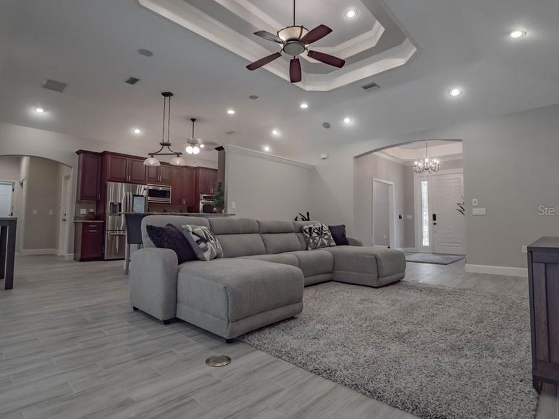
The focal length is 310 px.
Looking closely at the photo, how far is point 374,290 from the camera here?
375 cm

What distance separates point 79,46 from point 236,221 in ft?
9.90

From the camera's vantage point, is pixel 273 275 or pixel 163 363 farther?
pixel 273 275

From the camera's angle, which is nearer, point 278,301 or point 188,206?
point 278,301

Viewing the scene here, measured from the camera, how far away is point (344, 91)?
17.7 feet

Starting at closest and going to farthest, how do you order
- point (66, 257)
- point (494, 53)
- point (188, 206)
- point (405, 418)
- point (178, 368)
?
1. point (405, 418)
2. point (178, 368)
3. point (494, 53)
4. point (66, 257)
5. point (188, 206)

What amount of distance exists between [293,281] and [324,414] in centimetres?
124

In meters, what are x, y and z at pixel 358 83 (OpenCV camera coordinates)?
(1.28, -2.04, 5.09)

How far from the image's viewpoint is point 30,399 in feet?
4.90

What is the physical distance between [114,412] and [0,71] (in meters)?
5.70

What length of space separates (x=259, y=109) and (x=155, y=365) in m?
5.24

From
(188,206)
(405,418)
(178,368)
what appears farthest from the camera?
(188,206)

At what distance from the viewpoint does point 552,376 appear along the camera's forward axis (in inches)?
57.3

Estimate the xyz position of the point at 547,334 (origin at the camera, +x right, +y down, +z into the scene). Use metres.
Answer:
(1.28, 0.59, 1.48)

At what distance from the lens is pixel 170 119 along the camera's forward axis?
678 centimetres

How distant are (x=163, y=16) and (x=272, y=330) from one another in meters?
3.40

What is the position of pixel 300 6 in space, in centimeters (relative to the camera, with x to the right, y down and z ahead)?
(25, -241, 373)

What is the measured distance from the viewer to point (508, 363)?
1804 millimetres

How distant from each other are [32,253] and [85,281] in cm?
501

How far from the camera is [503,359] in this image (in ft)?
6.12

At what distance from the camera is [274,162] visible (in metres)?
7.07

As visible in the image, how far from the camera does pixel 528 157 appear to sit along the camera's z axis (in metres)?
4.88
